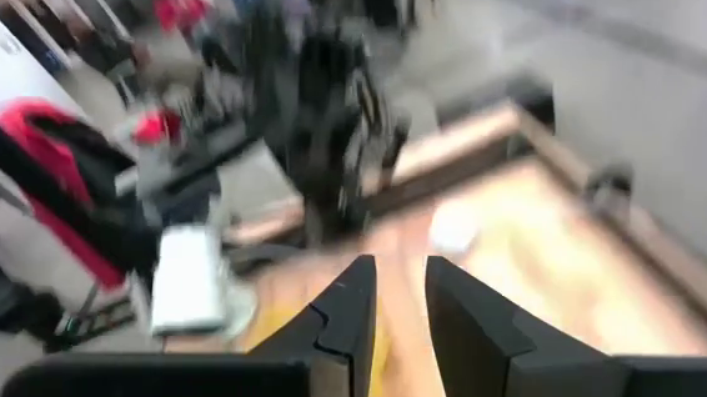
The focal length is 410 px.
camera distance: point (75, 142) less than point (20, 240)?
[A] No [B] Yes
[B] Yes
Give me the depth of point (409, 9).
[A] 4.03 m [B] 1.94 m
[A] 4.03 m
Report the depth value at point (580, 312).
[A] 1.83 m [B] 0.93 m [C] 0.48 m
[C] 0.48 m
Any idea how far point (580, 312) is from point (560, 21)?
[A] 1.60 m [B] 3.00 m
[B] 3.00 m
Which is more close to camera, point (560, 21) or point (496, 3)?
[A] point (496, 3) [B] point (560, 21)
[B] point (560, 21)
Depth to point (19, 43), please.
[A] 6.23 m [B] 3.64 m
[B] 3.64 m
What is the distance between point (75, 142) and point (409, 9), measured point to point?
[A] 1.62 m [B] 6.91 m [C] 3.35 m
[C] 3.35 m
